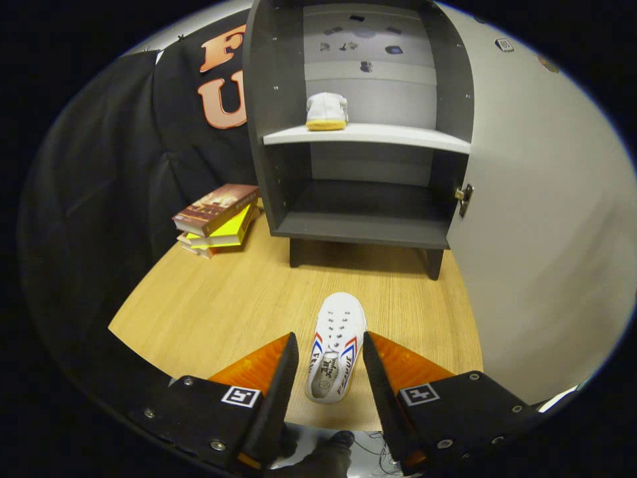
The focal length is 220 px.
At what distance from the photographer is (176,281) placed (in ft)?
1.635

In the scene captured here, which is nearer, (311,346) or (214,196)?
(311,346)

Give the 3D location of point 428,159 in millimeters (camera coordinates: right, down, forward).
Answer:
(291, -250, 498)

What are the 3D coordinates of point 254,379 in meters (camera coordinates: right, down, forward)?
(-0.034, 0.079, 0.083)

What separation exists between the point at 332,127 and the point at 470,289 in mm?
354

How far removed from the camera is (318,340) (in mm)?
308

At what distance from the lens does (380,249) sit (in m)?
0.534

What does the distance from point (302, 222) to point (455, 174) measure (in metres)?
0.334

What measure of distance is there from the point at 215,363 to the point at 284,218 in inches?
14.86

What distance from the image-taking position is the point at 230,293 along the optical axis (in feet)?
1.505

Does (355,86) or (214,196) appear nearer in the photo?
(355,86)

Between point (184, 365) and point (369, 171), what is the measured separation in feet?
2.350

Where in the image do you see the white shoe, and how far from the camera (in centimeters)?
(336, 348), 28.8 centimeters

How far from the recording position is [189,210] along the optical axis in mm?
558

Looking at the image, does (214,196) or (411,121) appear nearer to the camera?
(411,121)

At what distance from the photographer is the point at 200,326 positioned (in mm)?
391

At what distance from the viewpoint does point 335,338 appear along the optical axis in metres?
0.304

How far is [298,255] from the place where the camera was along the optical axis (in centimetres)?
52.7
